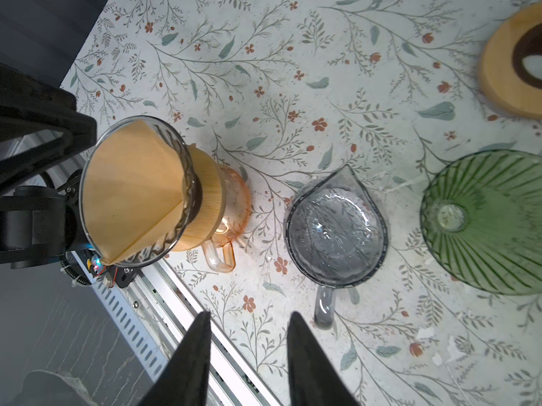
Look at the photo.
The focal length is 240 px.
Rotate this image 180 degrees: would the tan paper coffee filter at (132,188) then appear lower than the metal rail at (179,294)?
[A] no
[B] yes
[B] yes
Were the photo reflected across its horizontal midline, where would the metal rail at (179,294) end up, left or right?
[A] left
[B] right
[A] left
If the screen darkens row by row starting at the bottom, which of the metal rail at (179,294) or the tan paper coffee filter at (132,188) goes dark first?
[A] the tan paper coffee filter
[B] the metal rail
[B] the metal rail
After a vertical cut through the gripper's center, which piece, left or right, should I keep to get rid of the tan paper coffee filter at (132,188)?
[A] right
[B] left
[A] right
